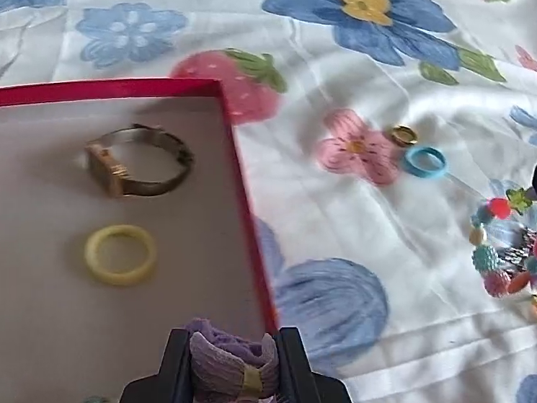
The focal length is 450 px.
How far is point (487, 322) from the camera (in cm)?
23.8
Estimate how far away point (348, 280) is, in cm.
24.5
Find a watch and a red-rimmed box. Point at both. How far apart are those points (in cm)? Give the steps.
Watch: at (112, 176), depth ≈ 24.4 cm
Red-rimmed box: at (40, 335), depth ≈ 19.7 cm
Offset in the image plane ≈ 8.5 cm
Depth offset = 24.4 - 19.7 = 4.7 cm
Total distance = sqrt(offset in the image plane^2 + depth offset^2) = sqrt(8.5^2 + 4.7^2) = 9.7 cm
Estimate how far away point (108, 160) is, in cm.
24.5
